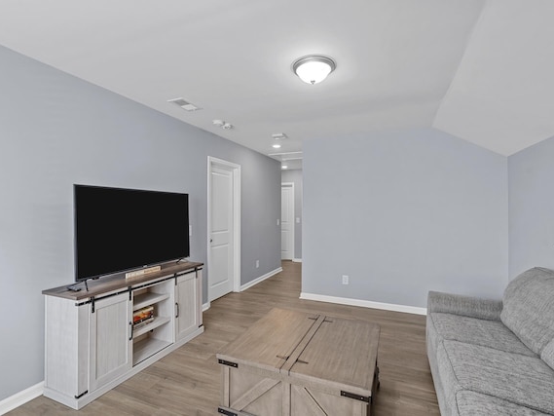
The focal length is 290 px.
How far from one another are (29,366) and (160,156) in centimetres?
217

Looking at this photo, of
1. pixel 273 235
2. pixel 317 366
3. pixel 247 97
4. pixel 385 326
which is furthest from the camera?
pixel 273 235

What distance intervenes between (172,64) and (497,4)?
207cm

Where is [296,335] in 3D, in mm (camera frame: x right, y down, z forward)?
(140, 926, 2085)

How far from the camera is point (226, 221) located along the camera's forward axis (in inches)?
186

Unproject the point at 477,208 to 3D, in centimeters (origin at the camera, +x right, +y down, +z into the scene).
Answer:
(252, 0, 363)

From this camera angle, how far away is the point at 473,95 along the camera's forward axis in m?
2.46

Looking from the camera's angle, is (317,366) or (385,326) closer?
(317,366)

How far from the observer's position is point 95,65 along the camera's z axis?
7.33 feet

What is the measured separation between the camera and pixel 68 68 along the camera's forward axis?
2.28m

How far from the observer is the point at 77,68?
2282 mm

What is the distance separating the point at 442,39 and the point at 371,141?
2.28 meters

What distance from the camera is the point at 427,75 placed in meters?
2.33

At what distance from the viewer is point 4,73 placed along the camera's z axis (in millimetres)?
1996

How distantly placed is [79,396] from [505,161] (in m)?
4.84

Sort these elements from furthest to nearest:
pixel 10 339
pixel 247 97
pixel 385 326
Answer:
1. pixel 385 326
2. pixel 247 97
3. pixel 10 339

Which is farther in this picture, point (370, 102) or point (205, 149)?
point (205, 149)

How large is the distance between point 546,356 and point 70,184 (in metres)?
3.54

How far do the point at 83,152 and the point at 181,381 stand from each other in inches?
83.2

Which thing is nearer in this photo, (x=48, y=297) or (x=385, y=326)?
(x=48, y=297)

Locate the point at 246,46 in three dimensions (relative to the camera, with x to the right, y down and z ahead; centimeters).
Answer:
(-21, -110, 195)

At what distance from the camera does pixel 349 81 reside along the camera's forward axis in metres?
2.47

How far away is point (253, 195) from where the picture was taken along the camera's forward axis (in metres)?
5.29
